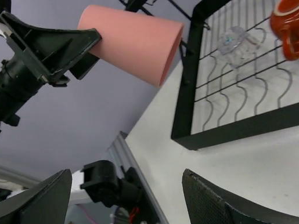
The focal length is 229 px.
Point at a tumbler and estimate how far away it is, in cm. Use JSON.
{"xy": [132, 42], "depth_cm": 28.3}
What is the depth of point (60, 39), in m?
0.29
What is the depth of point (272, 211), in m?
0.08
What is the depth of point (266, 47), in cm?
41.8
